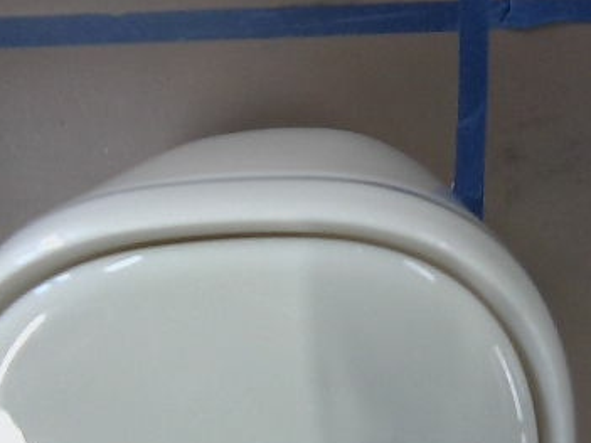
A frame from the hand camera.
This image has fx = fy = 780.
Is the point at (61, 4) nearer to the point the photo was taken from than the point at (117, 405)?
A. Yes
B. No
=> B
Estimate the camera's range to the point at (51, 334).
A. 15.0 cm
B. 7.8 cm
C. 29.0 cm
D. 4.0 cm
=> A
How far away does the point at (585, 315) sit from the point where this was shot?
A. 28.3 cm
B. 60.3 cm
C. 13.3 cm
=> A
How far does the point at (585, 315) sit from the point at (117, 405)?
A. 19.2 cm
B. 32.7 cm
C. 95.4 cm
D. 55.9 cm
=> A
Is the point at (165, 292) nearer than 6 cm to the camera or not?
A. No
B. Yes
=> A
